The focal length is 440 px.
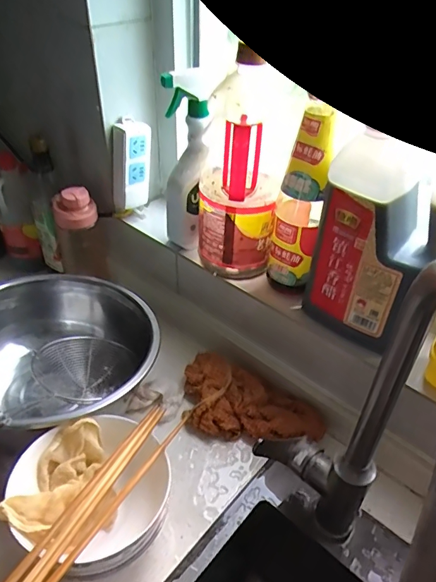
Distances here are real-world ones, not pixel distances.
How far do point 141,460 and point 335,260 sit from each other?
30.1cm

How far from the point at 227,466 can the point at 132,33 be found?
61.8 cm

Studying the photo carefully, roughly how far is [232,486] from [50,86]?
71.1 centimetres

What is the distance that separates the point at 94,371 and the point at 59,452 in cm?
20.8

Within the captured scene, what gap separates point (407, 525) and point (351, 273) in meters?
0.31

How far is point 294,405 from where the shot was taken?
0.60 meters

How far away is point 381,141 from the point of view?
0.43m

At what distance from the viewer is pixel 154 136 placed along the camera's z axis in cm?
74.0

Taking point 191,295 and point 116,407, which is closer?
point 116,407

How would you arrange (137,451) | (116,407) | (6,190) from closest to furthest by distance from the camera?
(137,451), (116,407), (6,190)

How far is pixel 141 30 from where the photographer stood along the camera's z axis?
0.65 metres

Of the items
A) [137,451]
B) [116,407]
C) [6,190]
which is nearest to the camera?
[137,451]

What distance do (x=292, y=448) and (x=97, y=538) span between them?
0.22 meters

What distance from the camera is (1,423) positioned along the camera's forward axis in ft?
1.47

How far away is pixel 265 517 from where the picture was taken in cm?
67.1

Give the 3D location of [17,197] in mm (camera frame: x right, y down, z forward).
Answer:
(-354, -165, 783)

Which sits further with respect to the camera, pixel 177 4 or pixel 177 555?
pixel 177 4

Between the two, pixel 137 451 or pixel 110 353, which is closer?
pixel 137 451

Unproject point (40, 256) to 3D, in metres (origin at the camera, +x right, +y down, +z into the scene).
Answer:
(-0.332, -0.064, 0.831)

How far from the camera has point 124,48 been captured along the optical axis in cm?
63.6

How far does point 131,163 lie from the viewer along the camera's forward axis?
2.248 feet

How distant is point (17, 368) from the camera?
0.66 meters

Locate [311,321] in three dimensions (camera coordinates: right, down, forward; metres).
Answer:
(0.128, 0.041, 0.602)
